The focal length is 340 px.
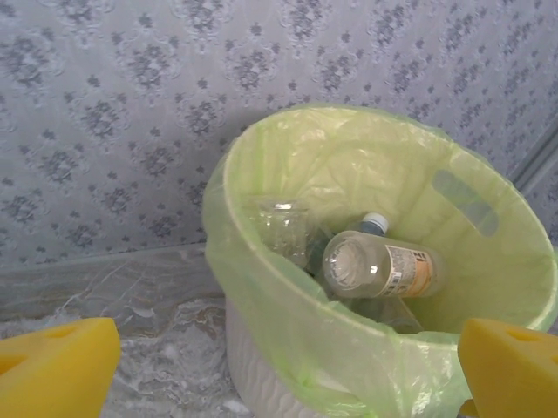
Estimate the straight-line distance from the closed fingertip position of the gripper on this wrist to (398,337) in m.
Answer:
0.110

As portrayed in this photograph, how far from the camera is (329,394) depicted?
0.759ft

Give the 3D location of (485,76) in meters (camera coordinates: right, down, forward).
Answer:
(0.323, -0.214, 0.542)

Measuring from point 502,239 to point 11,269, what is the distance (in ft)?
2.022

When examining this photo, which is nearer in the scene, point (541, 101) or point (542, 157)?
point (541, 101)

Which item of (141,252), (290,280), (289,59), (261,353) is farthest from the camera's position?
(141,252)

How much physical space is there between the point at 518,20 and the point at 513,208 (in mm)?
355

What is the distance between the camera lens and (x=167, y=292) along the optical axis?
504 millimetres

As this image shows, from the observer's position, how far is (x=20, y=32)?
317 mm

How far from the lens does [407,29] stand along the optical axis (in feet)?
1.443

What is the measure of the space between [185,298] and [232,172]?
30.9 cm

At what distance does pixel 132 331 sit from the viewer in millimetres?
454

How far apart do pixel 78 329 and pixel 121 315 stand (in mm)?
438

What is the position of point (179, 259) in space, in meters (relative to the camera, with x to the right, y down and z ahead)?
(-0.167, 0.080, 0.550)

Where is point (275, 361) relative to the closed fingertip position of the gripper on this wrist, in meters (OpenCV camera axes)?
(-0.006, 0.072, 0.145)

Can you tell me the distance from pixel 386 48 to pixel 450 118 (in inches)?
8.26

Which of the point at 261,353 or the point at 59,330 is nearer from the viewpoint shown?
the point at 59,330

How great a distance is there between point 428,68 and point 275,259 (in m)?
0.434

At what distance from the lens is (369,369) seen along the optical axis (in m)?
0.186

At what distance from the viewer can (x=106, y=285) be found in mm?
495

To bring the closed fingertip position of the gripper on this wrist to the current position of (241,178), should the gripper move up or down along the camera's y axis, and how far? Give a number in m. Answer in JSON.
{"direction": "up", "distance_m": 0.062}

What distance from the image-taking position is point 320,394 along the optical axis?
0.238 metres

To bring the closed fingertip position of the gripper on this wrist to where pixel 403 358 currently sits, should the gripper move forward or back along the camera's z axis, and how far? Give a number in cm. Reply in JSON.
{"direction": "forward", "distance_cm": 8.5}

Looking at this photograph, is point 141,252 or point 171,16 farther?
point 141,252

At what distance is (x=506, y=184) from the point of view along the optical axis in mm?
309

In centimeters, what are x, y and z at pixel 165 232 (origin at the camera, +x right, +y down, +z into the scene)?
(-19.2, 3.8, 55.7)

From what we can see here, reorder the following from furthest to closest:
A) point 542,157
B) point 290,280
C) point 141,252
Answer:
1. point 542,157
2. point 141,252
3. point 290,280
